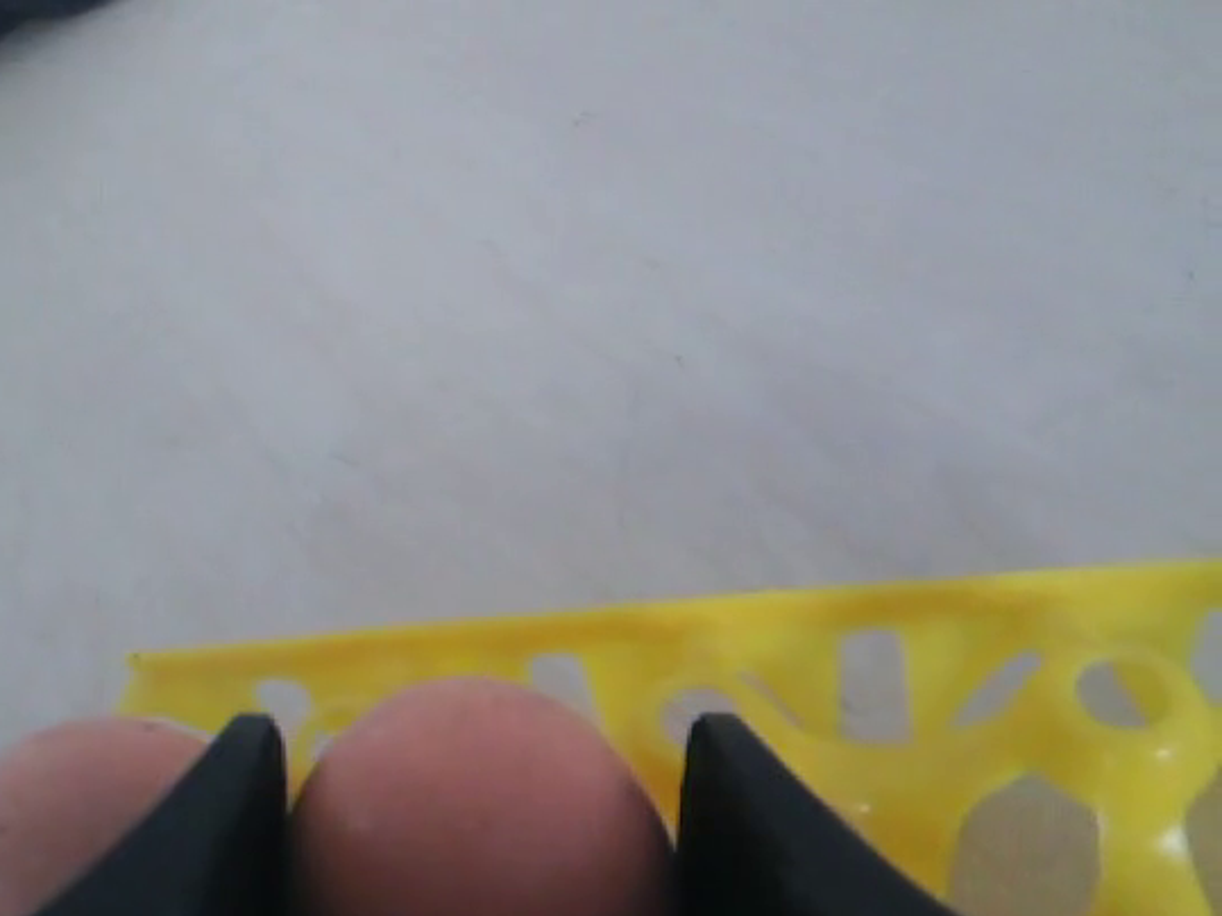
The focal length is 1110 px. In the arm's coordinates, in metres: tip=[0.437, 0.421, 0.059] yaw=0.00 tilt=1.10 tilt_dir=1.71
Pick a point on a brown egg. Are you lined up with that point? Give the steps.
Brown egg: at (477, 885)
Spot straight below the gripper: (488, 792)
Error right in the image ≈ 0.003 m
Error up in the image ≈ -0.017 m
Image right, in the arm's axes = (cos(yaw), sin(yaw)) = (cos(0.00), sin(0.00)) = (1.000, 0.000)
Image up, in the arm's axes = (-sin(yaw), cos(yaw)) = (0.000, 1.000)
Move = error right * image right + error up * image up = 0.003 * (1.000, 0.000) + (-0.017) * (0.000, 1.000) = (0.003, -0.017) m
Target = tip + move = (0.437, 0.421) + (0.003, -0.017) = (0.440, 0.404) m
Length of the move = sqrt(0.003^2 + (-0.017)^2) = 0.017 m
Lined up (within 0.02 m)? 0.017 < 0.02, so yes
